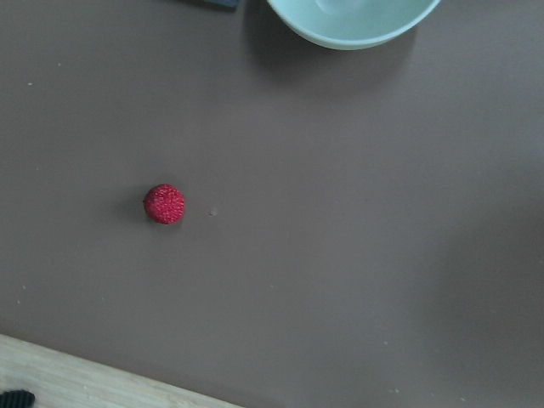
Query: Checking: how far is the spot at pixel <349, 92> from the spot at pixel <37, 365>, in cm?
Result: Around 34 centimeters.
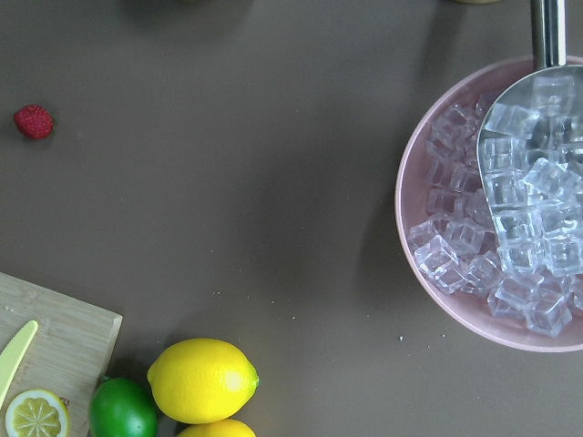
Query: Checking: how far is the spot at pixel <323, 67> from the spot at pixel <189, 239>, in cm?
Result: Around 20 centimeters.
